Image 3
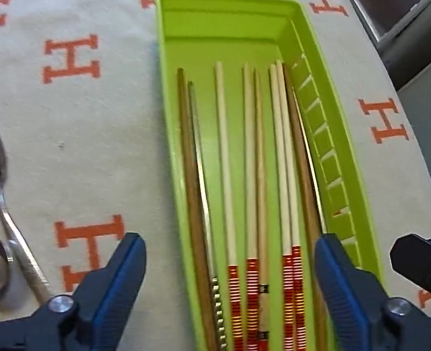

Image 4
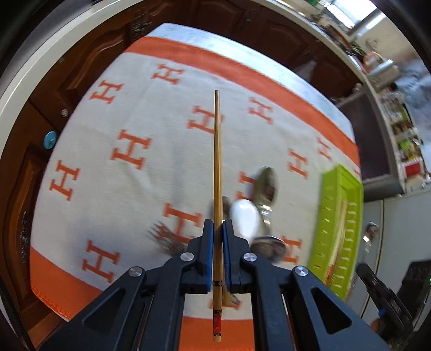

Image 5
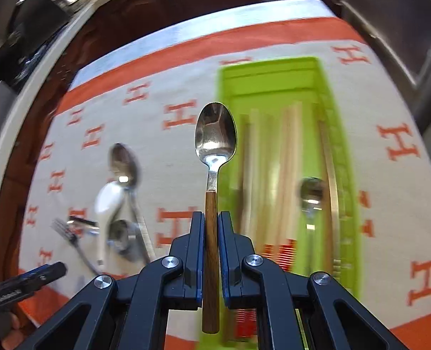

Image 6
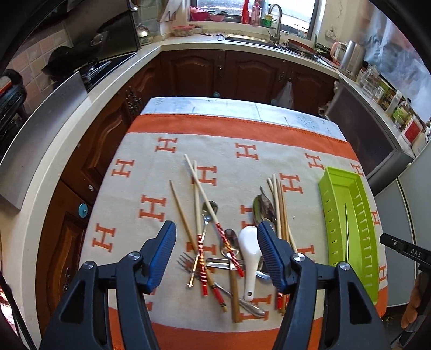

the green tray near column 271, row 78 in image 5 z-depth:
9.2 inches
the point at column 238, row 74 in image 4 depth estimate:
10.8 inches
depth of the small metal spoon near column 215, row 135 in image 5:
5.7 inches
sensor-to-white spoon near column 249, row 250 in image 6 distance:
8.9 inches
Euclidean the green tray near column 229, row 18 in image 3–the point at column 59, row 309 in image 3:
9.5 inches
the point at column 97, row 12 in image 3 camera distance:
10.0 inches
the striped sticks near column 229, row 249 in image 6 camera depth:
9.1 inches
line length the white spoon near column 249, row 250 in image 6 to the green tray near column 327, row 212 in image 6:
7.1 inches
